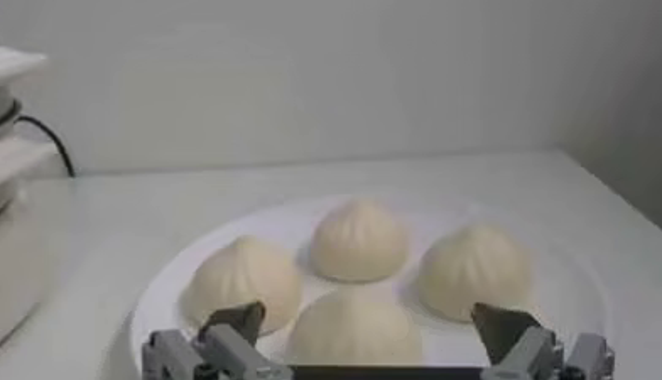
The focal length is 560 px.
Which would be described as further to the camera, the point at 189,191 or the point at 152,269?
the point at 189,191

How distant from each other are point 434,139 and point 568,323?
386mm

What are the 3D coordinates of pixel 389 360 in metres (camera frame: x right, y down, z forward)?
(0.031, 0.090, 0.294)

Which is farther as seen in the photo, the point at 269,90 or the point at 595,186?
the point at 269,90

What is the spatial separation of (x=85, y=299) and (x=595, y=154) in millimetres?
610

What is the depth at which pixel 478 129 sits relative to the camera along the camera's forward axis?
0.699 meters

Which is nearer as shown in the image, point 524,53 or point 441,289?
point 441,289

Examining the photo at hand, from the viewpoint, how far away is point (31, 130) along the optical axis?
2.332 ft

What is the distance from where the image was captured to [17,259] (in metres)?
0.402

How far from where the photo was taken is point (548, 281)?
39.5cm

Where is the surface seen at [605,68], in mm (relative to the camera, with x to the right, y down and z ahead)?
(333, -147, 667)

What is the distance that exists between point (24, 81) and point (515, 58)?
59.8 centimetres

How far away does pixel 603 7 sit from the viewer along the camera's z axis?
0.640 meters

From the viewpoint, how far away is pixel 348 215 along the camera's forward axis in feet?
1.444

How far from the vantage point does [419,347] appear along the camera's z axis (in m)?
0.309

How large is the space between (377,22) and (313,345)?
0.447 metres

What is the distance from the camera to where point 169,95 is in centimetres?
69.1

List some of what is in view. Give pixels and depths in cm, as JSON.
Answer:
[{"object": "plate", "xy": [168, 298], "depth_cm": 38.8}]
